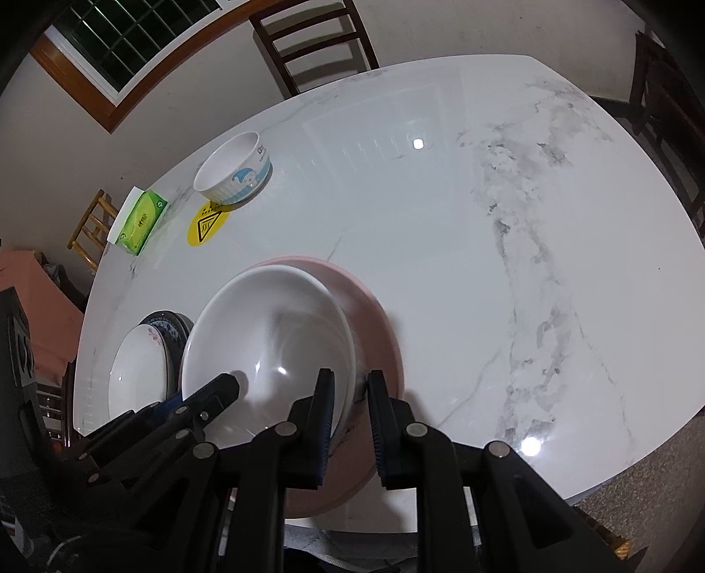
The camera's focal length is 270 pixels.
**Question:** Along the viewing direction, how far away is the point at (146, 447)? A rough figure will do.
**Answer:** roughly 3 inches

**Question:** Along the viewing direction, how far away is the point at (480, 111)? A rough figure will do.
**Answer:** roughly 10 inches

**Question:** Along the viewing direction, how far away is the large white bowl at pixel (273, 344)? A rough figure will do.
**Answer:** roughly 7 inches

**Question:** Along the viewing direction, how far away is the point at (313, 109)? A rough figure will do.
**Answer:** roughly 15 inches

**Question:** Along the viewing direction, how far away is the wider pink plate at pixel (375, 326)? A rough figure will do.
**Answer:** roughly 5 inches

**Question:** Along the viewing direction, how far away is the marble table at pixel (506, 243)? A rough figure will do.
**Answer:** roughly 8 inches

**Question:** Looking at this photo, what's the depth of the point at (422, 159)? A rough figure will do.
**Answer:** roughly 10 inches

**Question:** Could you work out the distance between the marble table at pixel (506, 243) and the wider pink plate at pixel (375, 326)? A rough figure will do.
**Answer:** roughly 6 inches

